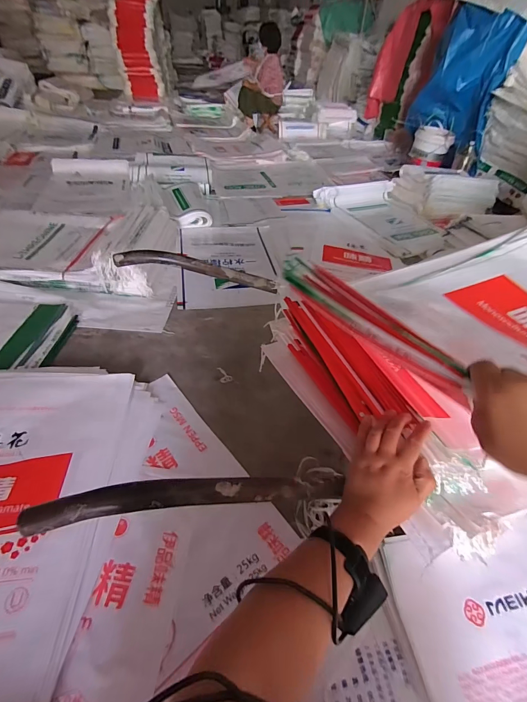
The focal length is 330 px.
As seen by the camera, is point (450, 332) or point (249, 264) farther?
point (249, 264)

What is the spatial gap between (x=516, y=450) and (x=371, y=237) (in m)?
1.882

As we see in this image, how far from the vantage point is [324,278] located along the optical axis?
60.4cm

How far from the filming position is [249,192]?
2.501 m

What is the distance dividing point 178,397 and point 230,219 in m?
1.463

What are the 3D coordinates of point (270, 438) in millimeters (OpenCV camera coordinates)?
(21, 257, 956)

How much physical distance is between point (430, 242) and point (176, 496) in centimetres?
196.3

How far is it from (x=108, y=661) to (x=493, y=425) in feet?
2.520

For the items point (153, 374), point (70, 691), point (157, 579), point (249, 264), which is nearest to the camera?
point (70, 691)

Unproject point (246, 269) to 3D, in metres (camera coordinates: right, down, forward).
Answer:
(-0.087, -0.419, 1.667)

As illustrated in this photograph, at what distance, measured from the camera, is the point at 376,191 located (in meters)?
2.354

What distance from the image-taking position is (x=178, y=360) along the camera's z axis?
1163mm

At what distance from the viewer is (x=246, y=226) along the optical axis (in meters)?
2.007

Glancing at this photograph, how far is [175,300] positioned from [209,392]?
1.739 ft

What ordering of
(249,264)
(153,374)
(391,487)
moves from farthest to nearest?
(249,264), (153,374), (391,487)

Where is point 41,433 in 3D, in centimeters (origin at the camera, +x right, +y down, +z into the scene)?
(-60.5, 22.5, 88.9)

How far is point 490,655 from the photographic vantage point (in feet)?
2.122

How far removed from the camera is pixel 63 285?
1.431 metres

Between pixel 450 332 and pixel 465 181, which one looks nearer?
pixel 450 332

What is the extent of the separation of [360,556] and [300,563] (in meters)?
0.074

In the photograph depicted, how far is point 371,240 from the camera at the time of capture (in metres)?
1.938

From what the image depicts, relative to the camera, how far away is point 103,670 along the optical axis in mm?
590

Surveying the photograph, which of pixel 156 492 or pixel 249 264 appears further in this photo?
pixel 249 264
